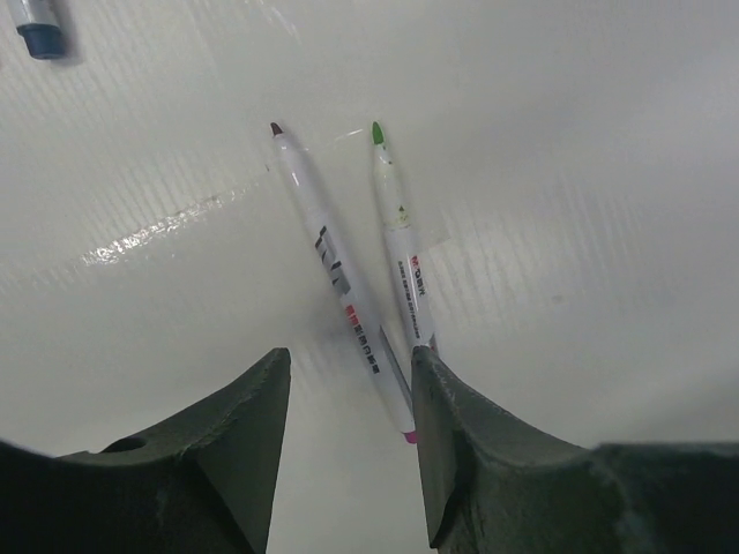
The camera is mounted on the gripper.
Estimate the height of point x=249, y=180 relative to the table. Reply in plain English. Its height is 0.000 metres.
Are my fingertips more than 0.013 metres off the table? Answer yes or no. yes
